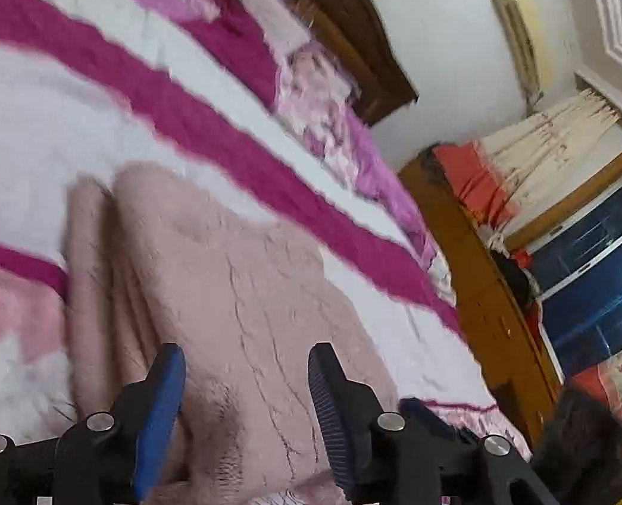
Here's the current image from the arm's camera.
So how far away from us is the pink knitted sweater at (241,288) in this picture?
208 millimeters
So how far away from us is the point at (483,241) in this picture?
2139 millimeters
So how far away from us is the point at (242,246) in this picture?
241 millimeters
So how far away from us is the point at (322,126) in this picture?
932 millimeters
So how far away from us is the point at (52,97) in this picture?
208 millimeters
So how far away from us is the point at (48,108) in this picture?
200 millimeters
